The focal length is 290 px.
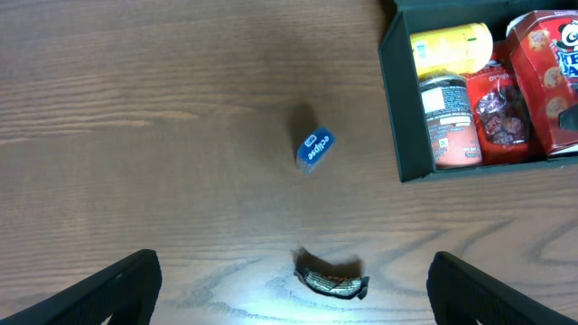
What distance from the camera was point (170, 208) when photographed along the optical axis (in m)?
0.354

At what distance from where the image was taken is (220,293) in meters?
0.337

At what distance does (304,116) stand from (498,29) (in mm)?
262

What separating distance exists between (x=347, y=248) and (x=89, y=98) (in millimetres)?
379

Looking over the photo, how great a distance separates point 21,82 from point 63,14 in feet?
0.358

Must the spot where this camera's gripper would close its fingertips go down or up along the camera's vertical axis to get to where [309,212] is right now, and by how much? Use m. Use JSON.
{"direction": "down", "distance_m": 0.026}

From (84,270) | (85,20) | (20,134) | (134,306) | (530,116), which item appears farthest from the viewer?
(85,20)

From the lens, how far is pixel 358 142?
1.209 ft

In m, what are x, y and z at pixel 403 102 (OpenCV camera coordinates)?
(0.128, -0.069, 0.335)

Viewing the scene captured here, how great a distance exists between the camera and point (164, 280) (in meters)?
0.340

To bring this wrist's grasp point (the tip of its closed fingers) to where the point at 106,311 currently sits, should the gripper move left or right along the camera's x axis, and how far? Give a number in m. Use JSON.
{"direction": "left", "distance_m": 0.045}

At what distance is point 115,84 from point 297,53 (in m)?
0.244

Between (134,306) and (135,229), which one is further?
(135,229)

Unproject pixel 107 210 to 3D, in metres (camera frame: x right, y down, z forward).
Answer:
(-0.224, 0.059, 0.354)

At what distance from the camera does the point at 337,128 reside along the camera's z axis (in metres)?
0.372

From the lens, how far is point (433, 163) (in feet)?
0.929

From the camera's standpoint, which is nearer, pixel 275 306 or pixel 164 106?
pixel 275 306

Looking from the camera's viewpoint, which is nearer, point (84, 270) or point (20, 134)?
point (84, 270)

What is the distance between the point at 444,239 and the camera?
34.7cm

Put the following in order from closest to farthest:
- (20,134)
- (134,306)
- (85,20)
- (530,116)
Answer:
(134,306)
(530,116)
(20,134)
(85,20)

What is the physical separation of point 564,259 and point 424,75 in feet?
0.899

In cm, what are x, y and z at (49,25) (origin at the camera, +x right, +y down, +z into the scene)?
(-33.3, -18.8, 39.9)

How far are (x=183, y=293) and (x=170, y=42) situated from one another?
0.321 metres

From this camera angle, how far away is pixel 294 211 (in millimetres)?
353

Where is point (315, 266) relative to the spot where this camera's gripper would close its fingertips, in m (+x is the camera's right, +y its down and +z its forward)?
(0.029, 0.088, 0.247)

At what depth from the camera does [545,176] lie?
14.19 inches

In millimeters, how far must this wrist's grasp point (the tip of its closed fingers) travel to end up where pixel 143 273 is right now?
44
